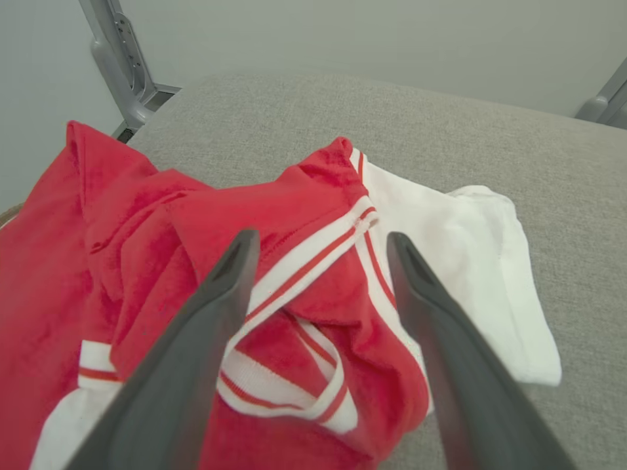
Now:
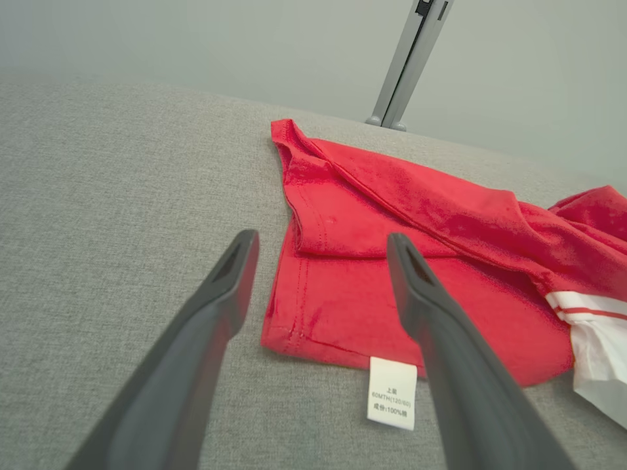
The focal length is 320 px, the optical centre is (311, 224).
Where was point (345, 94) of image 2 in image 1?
[573, 71]
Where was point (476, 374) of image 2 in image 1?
on the gripper
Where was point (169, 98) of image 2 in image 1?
[436, 120]
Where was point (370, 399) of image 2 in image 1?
out of view
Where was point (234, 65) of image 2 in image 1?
[434, 37]
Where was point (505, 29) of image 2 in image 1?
out of view
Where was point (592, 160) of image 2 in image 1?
out of view
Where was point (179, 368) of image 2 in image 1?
on the gripper
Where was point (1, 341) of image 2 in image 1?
out of view
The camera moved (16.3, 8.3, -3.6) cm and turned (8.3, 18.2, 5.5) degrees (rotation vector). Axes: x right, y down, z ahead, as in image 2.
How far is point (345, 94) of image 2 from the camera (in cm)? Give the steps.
In image 1: (573, 71)
Lens distortion: too large to triangulate
Depth by eye ≈ 73.3 cm
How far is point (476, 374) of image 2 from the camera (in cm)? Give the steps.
In image 1: it moves with the camera, so can't triangulate
Depth by eye ≈ 6.2 cm
